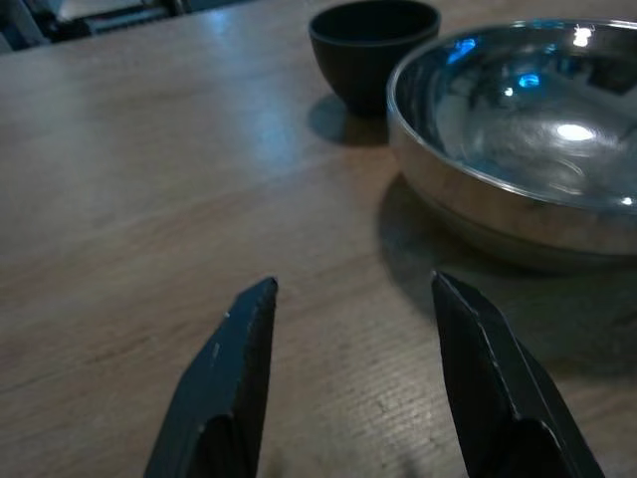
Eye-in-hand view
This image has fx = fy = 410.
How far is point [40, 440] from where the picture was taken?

About 15cm.

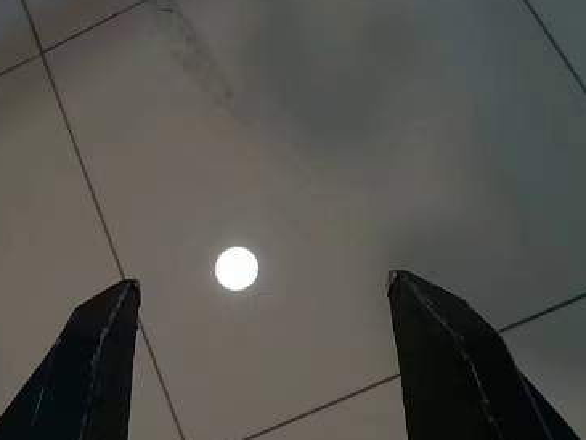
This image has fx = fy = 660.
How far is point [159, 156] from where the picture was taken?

About 81cm.

